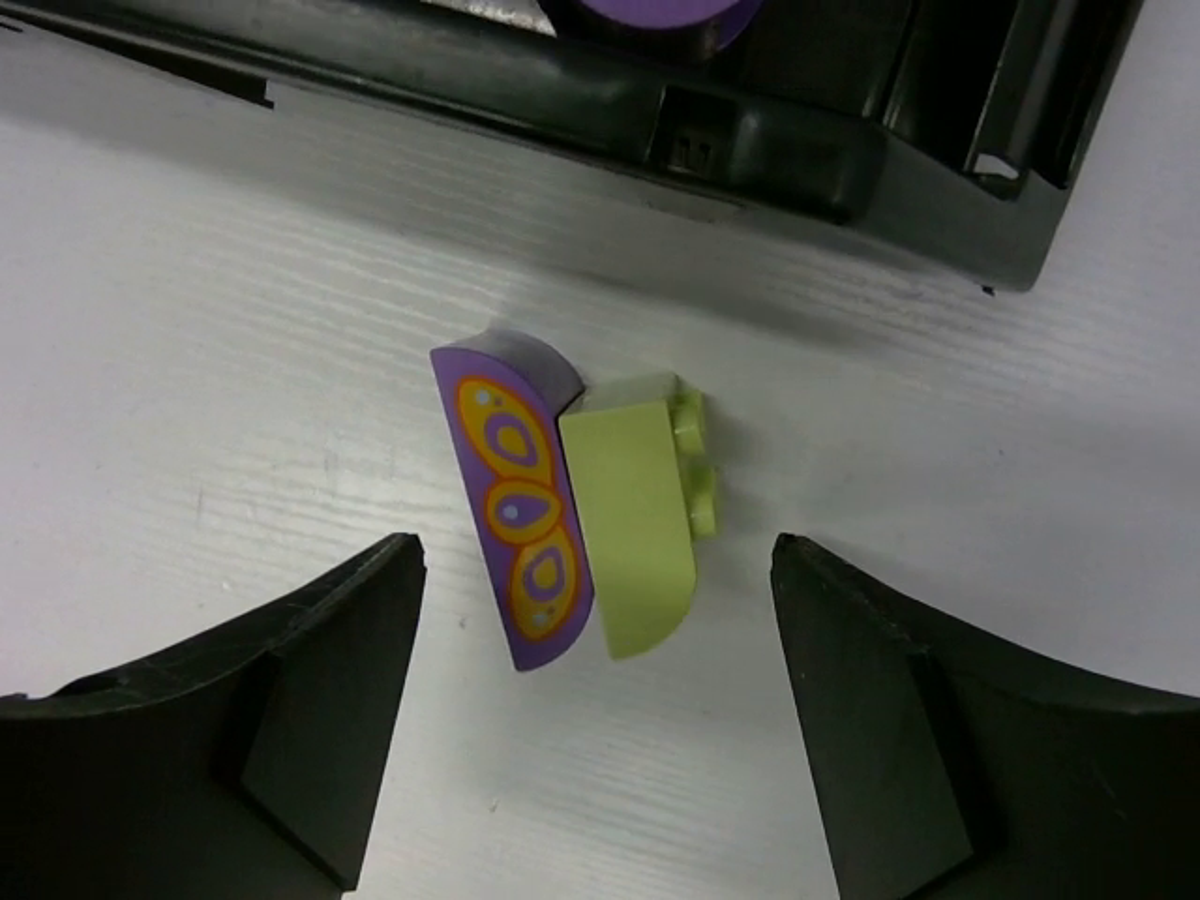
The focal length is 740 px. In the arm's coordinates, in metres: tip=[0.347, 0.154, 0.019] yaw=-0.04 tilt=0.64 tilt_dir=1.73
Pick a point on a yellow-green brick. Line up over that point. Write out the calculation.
Yellow-green brick: at (644, 482)
Going straight down, the gripper lands at: (593, 550)
Error right in the image: about 0.011 m
Error up in the image: about 0.018 m
Image right, in the arm's axes = (cos(yaw), sin(yaw)) = (cos(-0.04), sin(-0.04)) = (0.999, -0.040)
Image up, in the arm's axes = (-sin(yaw), cos(yaw)) = (0.040, 0.999)
Move = error right * image right + error up * image up = 0.011 * (0.999, -0.040) + 0.018 * (0.040, 0.999) = (0.012, 0.018) m
New position = tip + move = (0.347, 0.154) + (0.012, 0.018) = (0.359, 0.172) m
Distance to move = sqrt(0.012^2 + 0.018^2) = 0.022 m
Lined up to begin with (within 0.02 m)? 0.022 >= 0.02, so no
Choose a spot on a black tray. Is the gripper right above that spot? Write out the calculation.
Black tray: at (810, 139)
Going straight down, the gripper lands at: (593, 550)
Error right in the image: about 0.031 m
Error up in the image: about 0.066 m
Image right, in the arm's axes = (cos(yaw), sin(yaw)) = (cos(-0.04), sin(-0.04)) = (0.999, -0.040)
Image up, in the arm's axes = (-sin(yaw), cos(yaw)) = (0.040, 0.999)
Move = error right * image right + error up * image up = 0.031 * (0.999, -0.040) + 0.066 * (0.040, 0.999) = (0.034, 0.065) m
New position = tip + move = (0.347, 0.154) + (0.034, 0.065) = (0.381, 0.219) m
Distance to move = sqrt(0.034^2 + 0.065^2) = 0.073 m
Lined up (within 0.02 m)? 0.073 >= 0.02, so no
